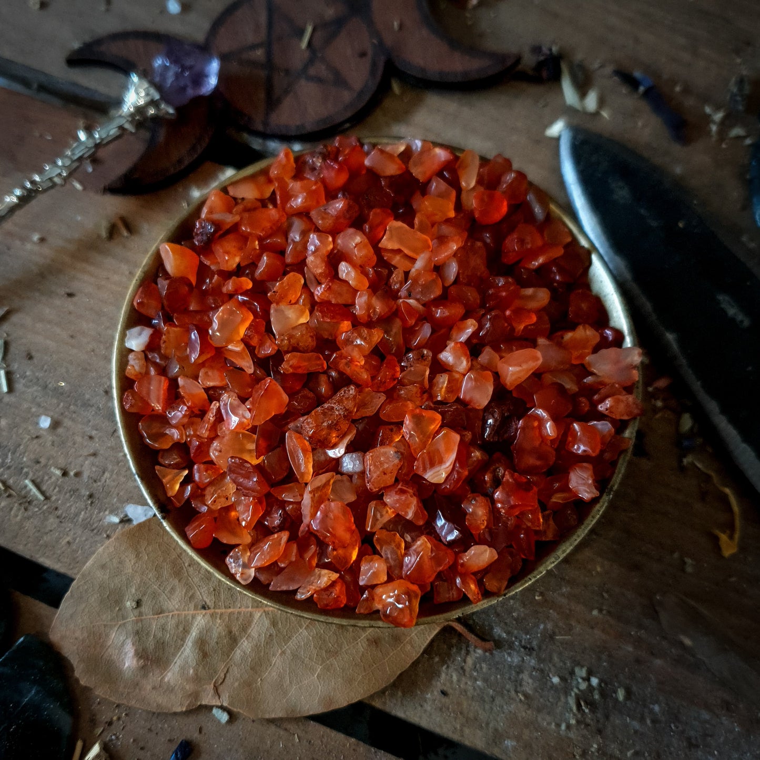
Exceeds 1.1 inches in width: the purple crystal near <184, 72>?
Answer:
no
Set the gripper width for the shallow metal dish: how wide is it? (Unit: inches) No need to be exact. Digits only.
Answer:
3
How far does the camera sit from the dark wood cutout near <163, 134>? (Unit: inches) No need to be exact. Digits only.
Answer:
6
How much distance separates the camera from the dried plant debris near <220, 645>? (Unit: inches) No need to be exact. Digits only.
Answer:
5
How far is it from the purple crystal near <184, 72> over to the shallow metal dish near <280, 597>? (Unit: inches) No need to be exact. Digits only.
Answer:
4
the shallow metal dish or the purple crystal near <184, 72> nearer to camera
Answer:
shallow metal dish
